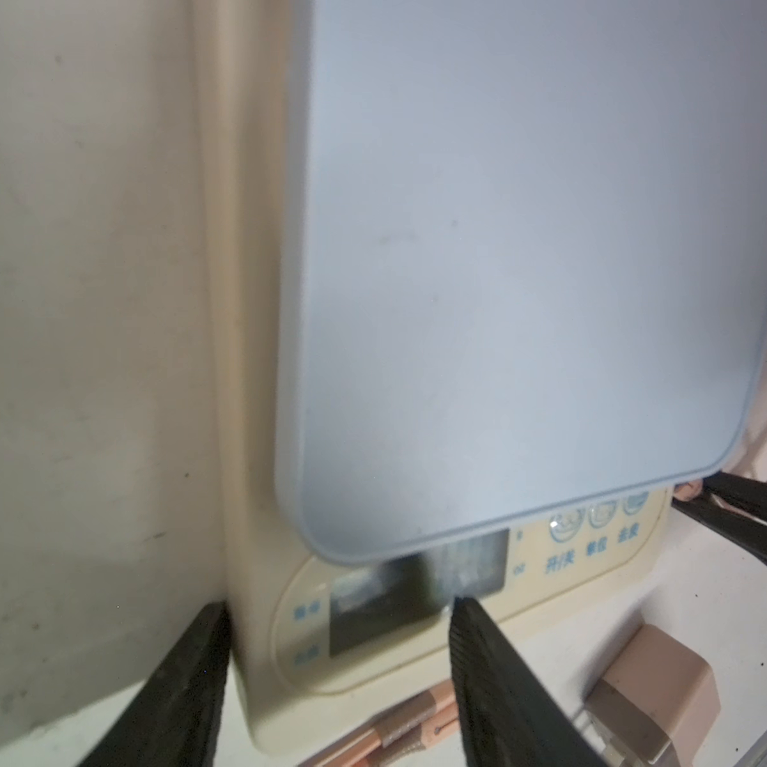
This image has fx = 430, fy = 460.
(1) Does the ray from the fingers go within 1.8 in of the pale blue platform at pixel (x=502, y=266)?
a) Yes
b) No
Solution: b
